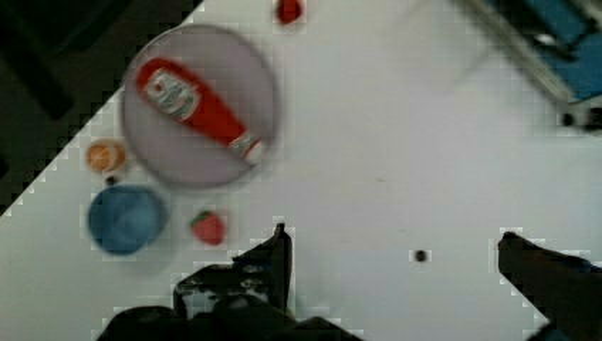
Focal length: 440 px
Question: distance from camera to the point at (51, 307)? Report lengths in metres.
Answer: ~0.647 metres

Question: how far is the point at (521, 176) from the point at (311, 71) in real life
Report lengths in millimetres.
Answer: ~363 millimetres

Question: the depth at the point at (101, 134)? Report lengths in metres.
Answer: ~0.642 metres

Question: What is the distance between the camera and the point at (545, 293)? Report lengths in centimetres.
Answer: ~13.8 centimetres

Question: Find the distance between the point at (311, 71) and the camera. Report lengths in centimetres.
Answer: ~65.5 centimetres

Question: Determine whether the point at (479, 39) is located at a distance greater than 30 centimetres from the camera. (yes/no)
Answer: Yes

